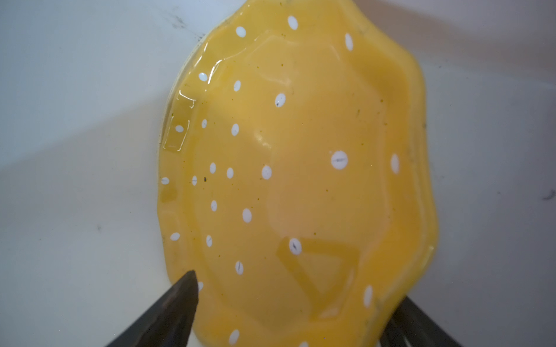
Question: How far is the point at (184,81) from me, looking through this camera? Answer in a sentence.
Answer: Seen from the camera, the point at (184,81) lies at a depth of 15 cm.

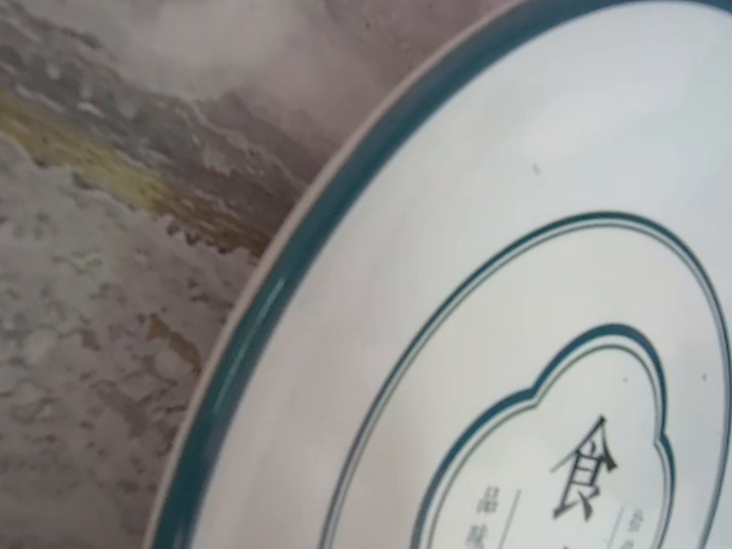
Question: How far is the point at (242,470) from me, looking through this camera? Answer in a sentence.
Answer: Seen from the camera, the point at (242,470) lies at a depth of 8 cm.

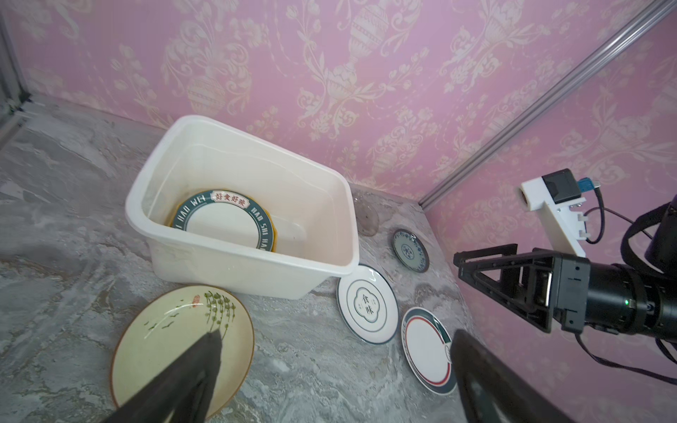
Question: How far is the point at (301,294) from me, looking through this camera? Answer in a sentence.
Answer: Seen from the camera, the point at (301,294) lies at a depth of 48 cm.

